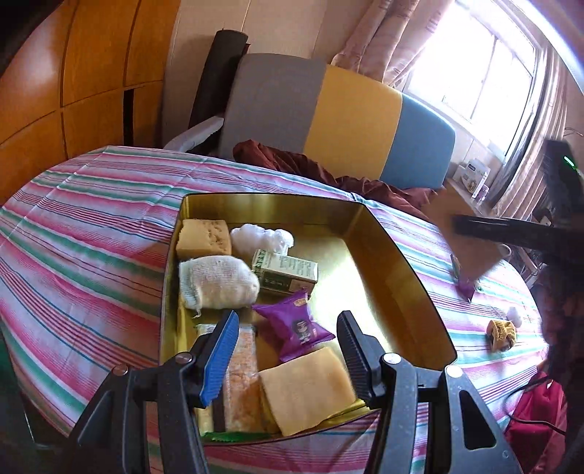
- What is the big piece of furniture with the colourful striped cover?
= It is a bed with a padded headboard.
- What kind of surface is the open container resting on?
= A bed with a striped cover
- Depth of the item @ (288, 273) from the viewer? Give it in mm. No need to be exact. Digits only.
= 231
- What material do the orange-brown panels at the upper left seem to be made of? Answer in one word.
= Wood
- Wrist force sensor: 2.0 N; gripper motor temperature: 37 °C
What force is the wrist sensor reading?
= 2.0 N
